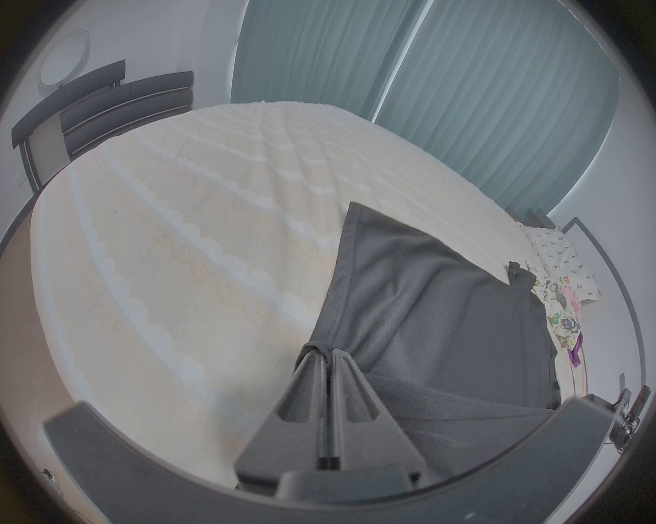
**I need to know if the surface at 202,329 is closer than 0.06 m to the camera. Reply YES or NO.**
NO.

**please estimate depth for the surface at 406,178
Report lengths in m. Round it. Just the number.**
0.39

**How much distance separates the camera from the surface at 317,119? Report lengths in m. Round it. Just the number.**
0.52

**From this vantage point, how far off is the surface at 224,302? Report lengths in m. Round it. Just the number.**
0.11

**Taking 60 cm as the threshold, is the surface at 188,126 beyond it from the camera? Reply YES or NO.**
NO.

